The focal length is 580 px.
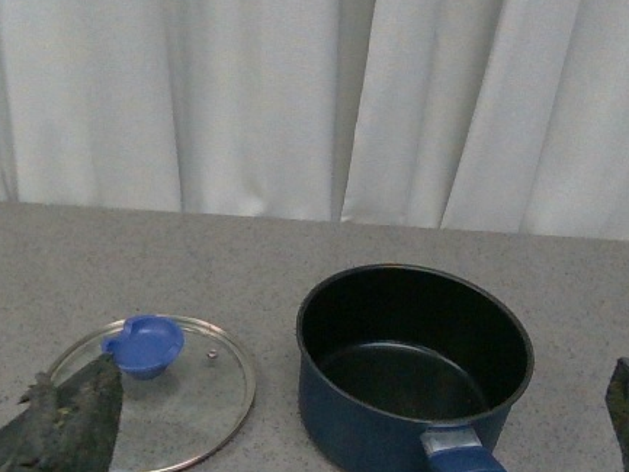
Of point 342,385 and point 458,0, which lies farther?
point 458,0

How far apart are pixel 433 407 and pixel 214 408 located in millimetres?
175

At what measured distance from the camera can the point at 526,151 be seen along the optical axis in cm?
65.9

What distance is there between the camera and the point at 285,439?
16.86 inches

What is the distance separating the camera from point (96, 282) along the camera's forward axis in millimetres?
585

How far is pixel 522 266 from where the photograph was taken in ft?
2.174

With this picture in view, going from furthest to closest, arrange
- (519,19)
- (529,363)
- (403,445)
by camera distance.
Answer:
(519,19) > (529,363) > (403,445)

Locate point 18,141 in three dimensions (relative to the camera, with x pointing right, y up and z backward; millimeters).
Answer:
(-348, 111, -679)

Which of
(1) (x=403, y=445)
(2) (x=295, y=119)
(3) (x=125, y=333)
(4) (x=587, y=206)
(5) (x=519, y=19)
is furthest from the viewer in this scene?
(4) (x=587, y=206)

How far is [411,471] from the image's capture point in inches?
14.68

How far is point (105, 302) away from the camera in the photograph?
1.833ft

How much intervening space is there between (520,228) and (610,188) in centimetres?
11.1

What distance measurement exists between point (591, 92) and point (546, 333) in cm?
27.4

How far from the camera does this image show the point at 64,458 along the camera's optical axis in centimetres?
7.6

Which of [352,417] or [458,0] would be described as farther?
[458,0]

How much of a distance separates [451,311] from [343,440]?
0.154 metres

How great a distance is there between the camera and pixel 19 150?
26.97 inches

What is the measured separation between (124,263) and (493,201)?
1.417 ft

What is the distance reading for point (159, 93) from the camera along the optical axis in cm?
64.3

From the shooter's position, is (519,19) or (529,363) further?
(519,19)

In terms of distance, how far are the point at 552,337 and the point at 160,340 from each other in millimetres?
368

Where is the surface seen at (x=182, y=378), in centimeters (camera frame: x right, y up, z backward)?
(-11.0, -11.9, -47.6)

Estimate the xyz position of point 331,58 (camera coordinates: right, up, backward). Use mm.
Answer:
(18, 184, -614)
